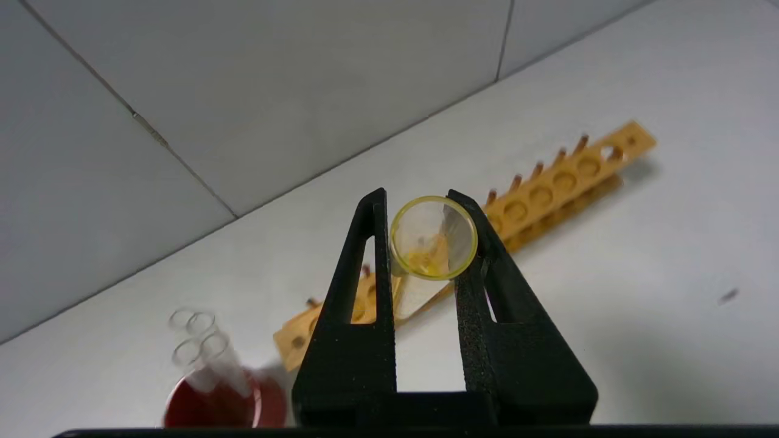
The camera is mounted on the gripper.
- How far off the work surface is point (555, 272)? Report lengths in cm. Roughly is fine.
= 0
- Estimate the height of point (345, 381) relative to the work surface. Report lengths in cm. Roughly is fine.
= 35
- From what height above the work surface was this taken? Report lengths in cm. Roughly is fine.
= 43
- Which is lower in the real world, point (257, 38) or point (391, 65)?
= point (391, 65)
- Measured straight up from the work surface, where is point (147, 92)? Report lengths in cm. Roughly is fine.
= 21
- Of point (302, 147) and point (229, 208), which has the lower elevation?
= point (229, 208)
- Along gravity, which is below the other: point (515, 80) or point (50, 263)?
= point (515, 80)
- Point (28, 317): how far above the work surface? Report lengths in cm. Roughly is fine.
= 2
